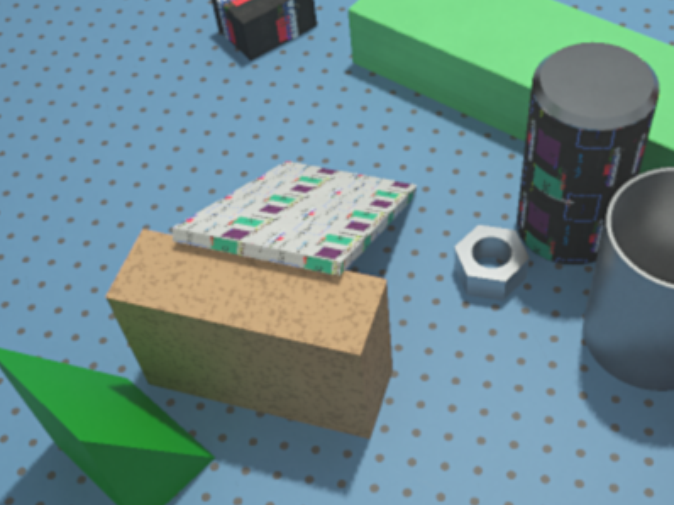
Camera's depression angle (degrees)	52
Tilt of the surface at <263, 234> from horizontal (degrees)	34
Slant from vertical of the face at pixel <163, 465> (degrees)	0
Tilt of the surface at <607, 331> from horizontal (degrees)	90
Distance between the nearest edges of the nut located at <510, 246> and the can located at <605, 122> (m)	0.007
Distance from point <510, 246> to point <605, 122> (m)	0.108
